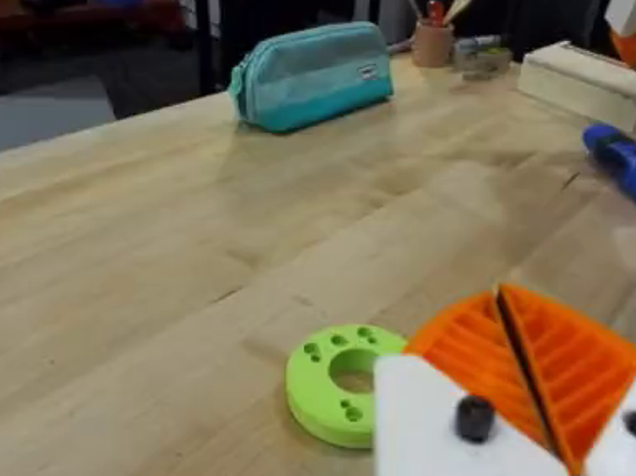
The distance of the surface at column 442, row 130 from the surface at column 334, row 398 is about 0.446m.
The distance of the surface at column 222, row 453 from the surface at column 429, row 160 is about 0.408m.
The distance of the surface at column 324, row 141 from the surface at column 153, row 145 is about 0.178m.
